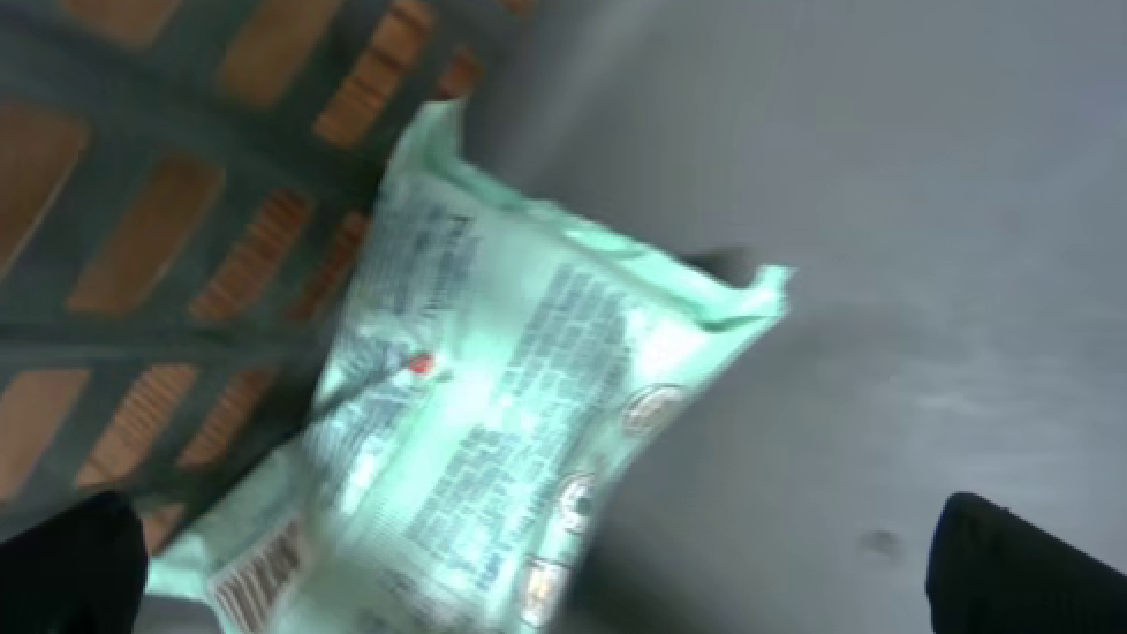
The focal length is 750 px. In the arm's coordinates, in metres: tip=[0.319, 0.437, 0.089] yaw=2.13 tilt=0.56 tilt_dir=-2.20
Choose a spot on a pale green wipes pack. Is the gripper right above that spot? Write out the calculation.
Pale green wipes pack: pixel (533, 340)
Where the gripper would land: (560, 484)
Error right in the image: about -0.004 m
Error up in the image: about 0.024 m
Image right, in the arm's axes = (cos(yaw), sin(yaw)) = (cos(2.13), sin(2.13)) = (-0.531, 0.848)
Image up, in the arm's axes = (-sin(yaw), cos(yaw)) = (-0.848, -0.531)
Move = error right * image right + error up * image up = -0.004 * (-0.531, 0.848) + 0.024 * (-0.848, -0.531) = (-0.018, -0.016) m
Target = tip + move = (0.319, 0.437) + (-0.018, -0.016) = (0.301, 0.421) m
Distance to move = sqrt((-0.018)^2 + (-0.016)^2) = 0.024 m
Lined up (within 0.02 m)? 0.024 >= 0.02, so no
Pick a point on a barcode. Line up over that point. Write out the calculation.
Barcode: pixel (252, 584)
Where the gripper would land: (560, 484)
Error right in the image: about -0.064 m
Error up in the image: about -0.026 m
Image right, in the arm's axes = (cos(yaw), sin(yaw)) = (cos(2.13), sin(2.13)) = (-0.531, 0.848)
Image up, in the arm's axes = (-sin(yaw), cos(yaw)) = (-0.848, -0.531)
Move = error right * image right + error up * image up = -0.064 * (-0.531, 0.848) + (-0.026) * (-0.848, -0.531) = (0.056, -0.040) m
Target = tip + move = (0.319, 0.437) + (0.056, -0.040) = (0.375, 0.397) m
Distance to move = sqrt(0.056^2 + (-0.040)^2) = 0.069 m
Lined up to begin with (within 0.02 m)? 0.069 >= 0.02, so no
